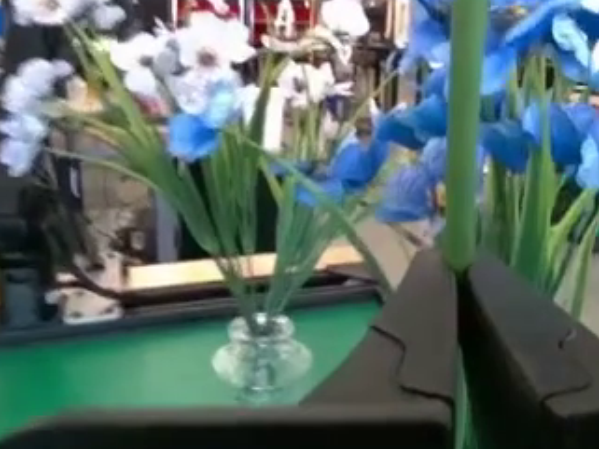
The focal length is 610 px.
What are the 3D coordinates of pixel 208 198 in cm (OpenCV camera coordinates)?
(-5.7, -1.8, 39.8)

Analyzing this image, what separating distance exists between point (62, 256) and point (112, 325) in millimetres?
90

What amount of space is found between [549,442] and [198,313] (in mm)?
652

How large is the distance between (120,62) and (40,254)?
0.325 metres

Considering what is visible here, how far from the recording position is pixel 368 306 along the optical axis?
721 mm

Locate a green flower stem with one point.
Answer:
(471, 17)

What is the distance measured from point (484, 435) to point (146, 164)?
0.318m

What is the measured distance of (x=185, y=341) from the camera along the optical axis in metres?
0.652

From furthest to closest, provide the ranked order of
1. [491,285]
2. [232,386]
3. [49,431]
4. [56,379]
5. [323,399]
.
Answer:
[56,379] → [232,386] → [491,285] → [323,399] → [49,431]

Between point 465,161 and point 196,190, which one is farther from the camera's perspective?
point 196,190

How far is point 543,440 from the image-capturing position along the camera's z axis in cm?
6.0

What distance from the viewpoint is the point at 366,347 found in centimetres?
7.0

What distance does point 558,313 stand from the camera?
0.076m

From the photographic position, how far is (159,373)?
59.5 cm

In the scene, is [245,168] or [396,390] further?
[245,168]

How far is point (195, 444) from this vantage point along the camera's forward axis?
0.036 meters

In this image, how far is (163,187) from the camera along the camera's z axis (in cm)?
38.5

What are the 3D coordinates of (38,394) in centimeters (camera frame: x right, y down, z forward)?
(-22.4, 14.6, 57.0)
